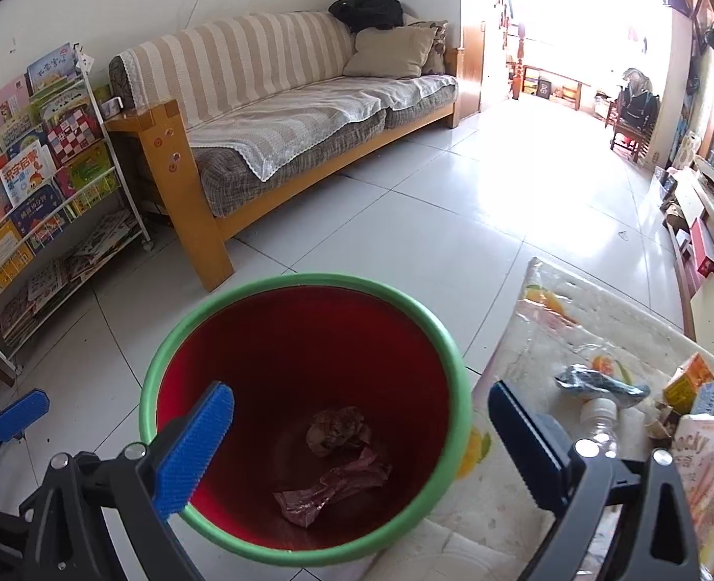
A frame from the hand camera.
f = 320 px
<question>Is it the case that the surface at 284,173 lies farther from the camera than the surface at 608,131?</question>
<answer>no</answer>
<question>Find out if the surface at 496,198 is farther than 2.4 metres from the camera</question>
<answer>no</answer>
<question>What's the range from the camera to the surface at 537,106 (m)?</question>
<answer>2.68 metres</answer>
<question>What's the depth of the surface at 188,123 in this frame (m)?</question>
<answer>1.03 metres</answer>
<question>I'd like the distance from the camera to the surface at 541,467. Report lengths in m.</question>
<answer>0.06 metres</answer>
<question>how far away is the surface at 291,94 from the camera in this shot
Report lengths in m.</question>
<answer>1.23 metres</answer>
